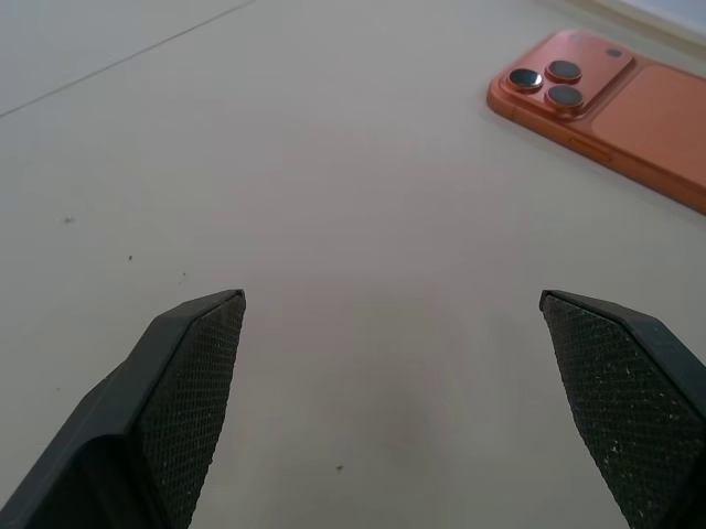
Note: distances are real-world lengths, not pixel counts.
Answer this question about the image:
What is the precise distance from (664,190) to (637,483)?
0.493 feet

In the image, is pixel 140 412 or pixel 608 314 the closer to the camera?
pixel 140 412

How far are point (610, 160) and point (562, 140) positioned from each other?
0.073 ft

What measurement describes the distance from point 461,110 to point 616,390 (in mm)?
173

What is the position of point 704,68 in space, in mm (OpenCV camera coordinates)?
(189, -106, 230)

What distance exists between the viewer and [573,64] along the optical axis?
0.204m

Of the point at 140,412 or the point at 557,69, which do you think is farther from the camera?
the point at 557,69

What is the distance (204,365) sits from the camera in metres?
0.076

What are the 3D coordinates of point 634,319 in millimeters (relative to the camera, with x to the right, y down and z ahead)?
(49, 9, 74)

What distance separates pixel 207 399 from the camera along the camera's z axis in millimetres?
77

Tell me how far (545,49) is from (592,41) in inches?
1.03

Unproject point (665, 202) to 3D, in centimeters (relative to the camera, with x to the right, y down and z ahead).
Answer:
(12.9, -2.6, 17.7)

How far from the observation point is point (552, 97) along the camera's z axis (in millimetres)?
190

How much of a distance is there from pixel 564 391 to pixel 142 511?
7.8 centimetres

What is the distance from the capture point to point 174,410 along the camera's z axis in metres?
0.064

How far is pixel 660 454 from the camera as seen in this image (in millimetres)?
62

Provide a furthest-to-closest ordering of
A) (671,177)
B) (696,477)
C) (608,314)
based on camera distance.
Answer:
(671,177) > (608,314) > (696,477)

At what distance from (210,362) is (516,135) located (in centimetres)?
18.0

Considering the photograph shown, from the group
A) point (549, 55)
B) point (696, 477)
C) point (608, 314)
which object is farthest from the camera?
point (549, 55)

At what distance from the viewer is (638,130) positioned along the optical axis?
186mm

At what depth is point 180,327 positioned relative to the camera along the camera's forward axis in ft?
0.235

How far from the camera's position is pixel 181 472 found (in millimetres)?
66

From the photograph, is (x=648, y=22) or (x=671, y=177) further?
(x=648, y=22)
